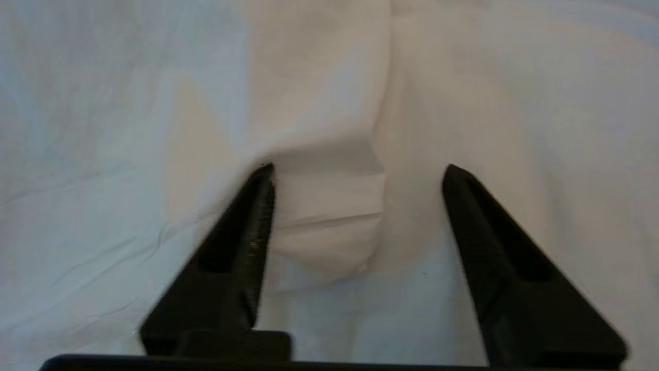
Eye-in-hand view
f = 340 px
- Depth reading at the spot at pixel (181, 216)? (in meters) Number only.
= 0.14
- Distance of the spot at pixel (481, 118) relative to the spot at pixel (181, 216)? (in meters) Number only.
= 0.13
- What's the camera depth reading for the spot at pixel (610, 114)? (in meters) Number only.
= 0.12
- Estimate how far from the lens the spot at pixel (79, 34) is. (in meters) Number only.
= 0.16
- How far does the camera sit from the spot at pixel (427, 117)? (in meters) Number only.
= 0.14
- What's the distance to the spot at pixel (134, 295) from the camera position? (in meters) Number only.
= 0.15
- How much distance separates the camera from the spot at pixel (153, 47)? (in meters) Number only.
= 0.15
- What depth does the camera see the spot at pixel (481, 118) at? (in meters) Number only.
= 0.13
